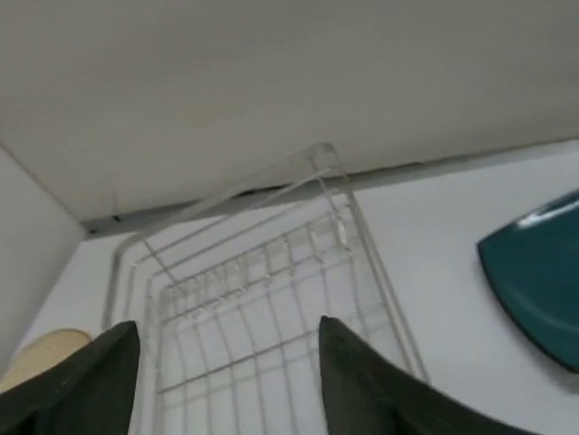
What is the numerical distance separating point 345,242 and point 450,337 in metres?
0.194

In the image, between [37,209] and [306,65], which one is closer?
[306,65]

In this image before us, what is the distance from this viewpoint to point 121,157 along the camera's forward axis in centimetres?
85.8

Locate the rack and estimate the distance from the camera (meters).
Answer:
(259, 340), 0.619 meters

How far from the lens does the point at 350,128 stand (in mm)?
726

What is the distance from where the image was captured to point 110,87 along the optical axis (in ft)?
2.492

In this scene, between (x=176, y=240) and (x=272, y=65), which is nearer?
(x=272, y=65)

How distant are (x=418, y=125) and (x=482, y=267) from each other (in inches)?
8.59

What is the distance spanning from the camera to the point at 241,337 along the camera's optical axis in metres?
0.634

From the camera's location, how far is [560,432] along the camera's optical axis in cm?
42.1

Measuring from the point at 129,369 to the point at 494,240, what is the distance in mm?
497

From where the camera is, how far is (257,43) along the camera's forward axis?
0.667m

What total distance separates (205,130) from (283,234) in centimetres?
19.2

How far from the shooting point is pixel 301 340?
59.3cm

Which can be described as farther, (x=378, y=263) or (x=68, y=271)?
(x=68, y=271)

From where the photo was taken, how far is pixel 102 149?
0.852 metres

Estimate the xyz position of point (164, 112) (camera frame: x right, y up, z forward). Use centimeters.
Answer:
(-17.8, 14.8, 77.3)

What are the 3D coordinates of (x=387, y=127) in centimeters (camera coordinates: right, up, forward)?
(12.2, 11.3, 71.3)
